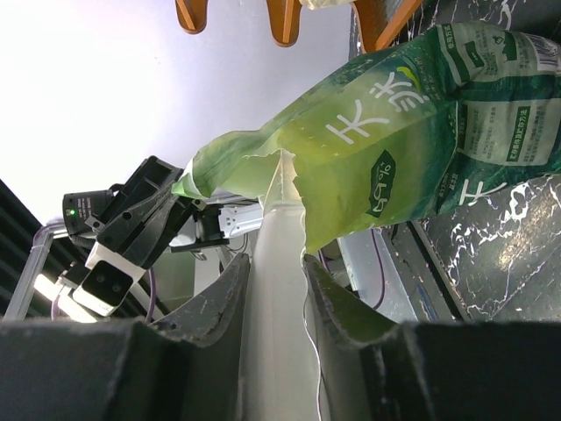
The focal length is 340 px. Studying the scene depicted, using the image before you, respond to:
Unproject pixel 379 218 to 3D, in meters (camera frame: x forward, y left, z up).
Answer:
(0.225, -0.063, -0.003)

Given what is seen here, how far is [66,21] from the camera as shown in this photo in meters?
0.646

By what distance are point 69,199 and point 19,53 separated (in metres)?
0.499

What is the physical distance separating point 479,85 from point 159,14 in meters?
0.645

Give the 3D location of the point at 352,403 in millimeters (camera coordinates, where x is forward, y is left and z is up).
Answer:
(61, -12, -34)

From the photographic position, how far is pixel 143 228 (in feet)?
1.099

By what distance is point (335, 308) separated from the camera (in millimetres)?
84

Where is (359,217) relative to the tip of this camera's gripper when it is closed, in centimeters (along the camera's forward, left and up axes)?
(6.1, -4.8, 1.7)

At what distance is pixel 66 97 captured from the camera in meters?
0.761

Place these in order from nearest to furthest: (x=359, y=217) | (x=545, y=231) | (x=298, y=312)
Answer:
(x=298, y=312)
(x=359, y=217)
(x=545, y=231)

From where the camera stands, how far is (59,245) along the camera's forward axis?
292.4cm

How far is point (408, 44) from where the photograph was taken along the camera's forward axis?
239 millimetres

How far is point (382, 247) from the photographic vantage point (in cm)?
72.1

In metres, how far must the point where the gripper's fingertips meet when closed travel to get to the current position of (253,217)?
0.559

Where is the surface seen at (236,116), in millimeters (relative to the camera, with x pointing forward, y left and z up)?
(849, 118, 242)

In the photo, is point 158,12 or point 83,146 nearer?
point 158,12

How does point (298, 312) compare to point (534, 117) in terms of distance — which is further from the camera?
point (534, 117)

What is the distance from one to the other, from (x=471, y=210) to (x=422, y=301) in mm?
222

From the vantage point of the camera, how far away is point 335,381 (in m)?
0.067

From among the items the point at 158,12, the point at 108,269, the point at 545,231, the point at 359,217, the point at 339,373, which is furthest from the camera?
the point at 158,12

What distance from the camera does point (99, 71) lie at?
2.380ft

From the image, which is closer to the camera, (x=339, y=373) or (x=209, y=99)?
(x=339, y=373)

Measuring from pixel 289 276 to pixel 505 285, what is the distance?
315mm

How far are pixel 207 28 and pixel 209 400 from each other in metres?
0.757

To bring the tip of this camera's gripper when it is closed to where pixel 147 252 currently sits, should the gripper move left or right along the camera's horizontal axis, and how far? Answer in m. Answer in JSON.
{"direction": "left", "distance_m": 0.135}

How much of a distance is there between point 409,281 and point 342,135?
470 millimetres

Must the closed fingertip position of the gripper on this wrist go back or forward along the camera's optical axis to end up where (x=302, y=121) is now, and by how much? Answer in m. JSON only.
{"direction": "forward", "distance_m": 0.054}
